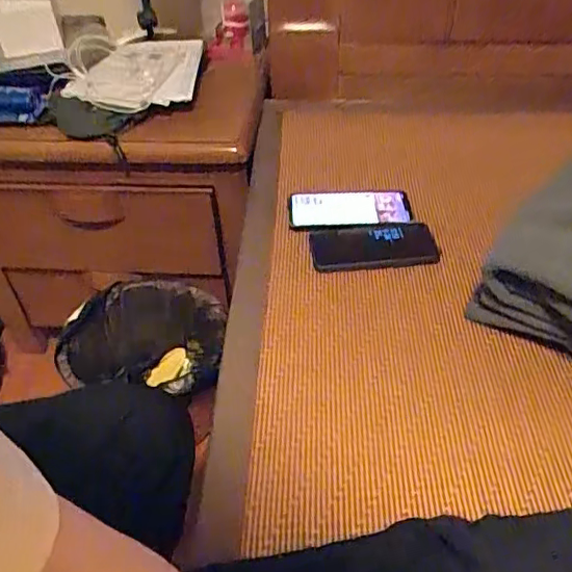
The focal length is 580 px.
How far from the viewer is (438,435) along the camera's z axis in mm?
530

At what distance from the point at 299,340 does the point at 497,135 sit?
746 millimetres

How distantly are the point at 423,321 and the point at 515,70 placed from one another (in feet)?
2.074

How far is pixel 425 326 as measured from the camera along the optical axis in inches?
24.89

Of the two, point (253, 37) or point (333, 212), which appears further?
point (253, 37)

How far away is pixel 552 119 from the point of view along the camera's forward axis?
111.4 centimetres

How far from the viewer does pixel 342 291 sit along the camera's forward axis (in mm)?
681

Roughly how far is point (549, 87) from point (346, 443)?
84.9 cm

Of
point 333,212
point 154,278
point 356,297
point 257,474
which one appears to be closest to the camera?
point 257,474

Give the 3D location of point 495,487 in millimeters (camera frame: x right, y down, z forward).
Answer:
(180, 173, 499)

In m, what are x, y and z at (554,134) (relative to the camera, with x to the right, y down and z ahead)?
(0.526, -0.296, 1.136)

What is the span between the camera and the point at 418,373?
58.4 cm

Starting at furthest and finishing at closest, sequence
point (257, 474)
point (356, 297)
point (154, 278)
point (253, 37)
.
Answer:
point (253, 37)
point (154, 278)
point (356, 297)
point (257, 474)

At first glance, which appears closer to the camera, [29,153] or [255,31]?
[29,153]

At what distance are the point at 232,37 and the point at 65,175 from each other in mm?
466

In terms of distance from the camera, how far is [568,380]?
1.883ft

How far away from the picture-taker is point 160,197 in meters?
0.916

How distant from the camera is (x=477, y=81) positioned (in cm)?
104.1

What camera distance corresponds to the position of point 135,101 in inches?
34.70

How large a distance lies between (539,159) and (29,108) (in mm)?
947

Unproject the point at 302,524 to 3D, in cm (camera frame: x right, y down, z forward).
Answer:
(1.3, 19.7, 47.8)

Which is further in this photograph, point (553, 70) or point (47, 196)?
point (553, 70)

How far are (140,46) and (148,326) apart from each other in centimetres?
49.9
